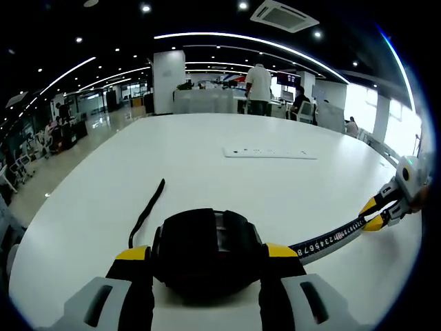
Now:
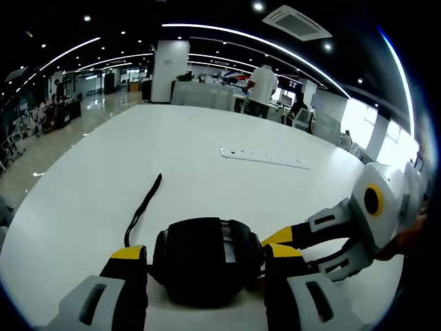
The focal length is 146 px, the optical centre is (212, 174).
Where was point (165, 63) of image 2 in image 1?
[164, 75]
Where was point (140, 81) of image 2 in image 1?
[141, 95]
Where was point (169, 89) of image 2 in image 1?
[171, 99]
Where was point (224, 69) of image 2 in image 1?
[223, 74]
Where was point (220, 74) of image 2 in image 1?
[220, 78]
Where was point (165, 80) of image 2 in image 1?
[166, 91]
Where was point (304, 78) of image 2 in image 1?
[301, 71]
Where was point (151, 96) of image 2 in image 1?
[154, 109]
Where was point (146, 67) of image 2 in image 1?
[145, 81]
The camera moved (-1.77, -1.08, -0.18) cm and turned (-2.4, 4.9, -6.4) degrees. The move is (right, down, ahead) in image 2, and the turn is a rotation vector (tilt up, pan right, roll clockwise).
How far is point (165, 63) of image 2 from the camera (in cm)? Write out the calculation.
Same point in image 1: (164, 75)
Lens distortion: too large to triangulate
Depth by eye ≈ 403.8 cm
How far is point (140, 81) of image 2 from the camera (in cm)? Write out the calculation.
Same point in image 1: (141, 95)
Lens distortion: too large to triangulate
Depth by eye ≈ 442.9 cm
